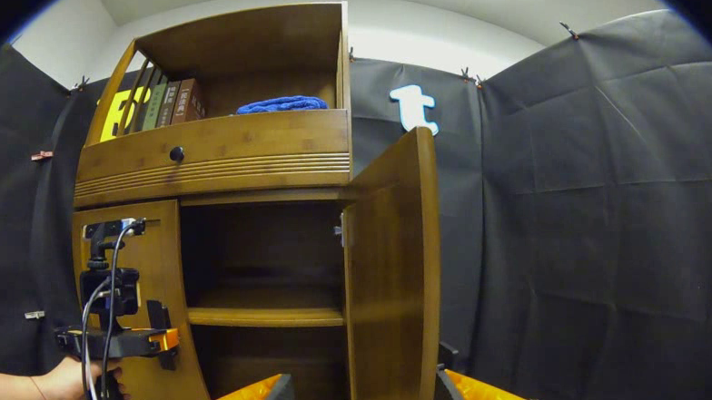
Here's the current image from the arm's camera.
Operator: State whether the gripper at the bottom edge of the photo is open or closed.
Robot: It is open.
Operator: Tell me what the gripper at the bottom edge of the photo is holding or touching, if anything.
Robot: The gripper doesn't appear to be holding anything, though its right jaw is close to the edge of the open cabinet door.
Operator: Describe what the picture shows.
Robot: A brown wooden cabinet with one lower door open and books and a blue cloth on its top shelf stands in front of dark fabric walls, while a hand at the left holds a gripper device with a camera and cables.
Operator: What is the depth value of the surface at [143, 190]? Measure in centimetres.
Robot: 39.5
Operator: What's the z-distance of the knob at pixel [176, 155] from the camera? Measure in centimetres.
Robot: 39.7
